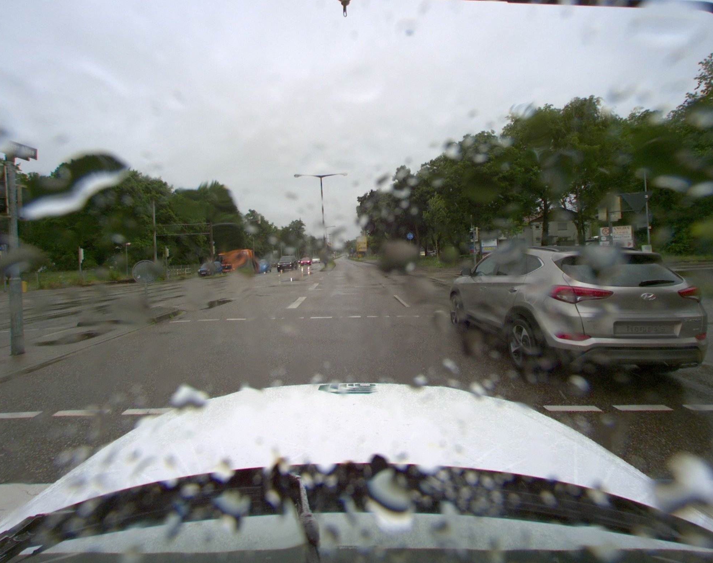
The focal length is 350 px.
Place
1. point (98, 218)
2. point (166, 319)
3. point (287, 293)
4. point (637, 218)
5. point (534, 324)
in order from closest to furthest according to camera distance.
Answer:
point (534, 324) < point (166, 319) < point (287, 293) < point (637, 218) < point (98, 218)

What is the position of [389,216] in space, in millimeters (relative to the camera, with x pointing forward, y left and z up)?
(42197, -3920, 7914)

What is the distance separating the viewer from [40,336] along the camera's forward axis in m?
7.37

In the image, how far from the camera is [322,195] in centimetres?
3595

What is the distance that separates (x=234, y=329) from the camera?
7140 mm

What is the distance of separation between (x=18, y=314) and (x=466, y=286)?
792cm

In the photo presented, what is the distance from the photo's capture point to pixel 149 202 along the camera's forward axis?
174 feet

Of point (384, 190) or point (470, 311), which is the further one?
point (384, 190)

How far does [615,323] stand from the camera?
369cm

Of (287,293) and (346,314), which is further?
(287,293)

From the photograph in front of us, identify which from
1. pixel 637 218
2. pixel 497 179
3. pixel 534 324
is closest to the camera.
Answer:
pixel 534 324

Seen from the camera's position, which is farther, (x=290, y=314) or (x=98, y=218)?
(x=98, y=218)

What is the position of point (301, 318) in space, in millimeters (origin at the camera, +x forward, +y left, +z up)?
(8417, 1348, -873)

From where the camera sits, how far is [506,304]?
5.08 meters

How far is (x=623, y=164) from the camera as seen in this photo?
3740 centimetres

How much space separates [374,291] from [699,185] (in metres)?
31.5

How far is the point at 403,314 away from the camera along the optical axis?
8.71 m

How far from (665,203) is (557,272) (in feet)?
118

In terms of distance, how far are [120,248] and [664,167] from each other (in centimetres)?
6642

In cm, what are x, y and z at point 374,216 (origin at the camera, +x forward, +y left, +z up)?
(5244, -268, 985)

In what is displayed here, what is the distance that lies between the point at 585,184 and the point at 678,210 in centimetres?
1570

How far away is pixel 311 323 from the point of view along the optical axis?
25.7 ft

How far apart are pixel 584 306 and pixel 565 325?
0.28 m
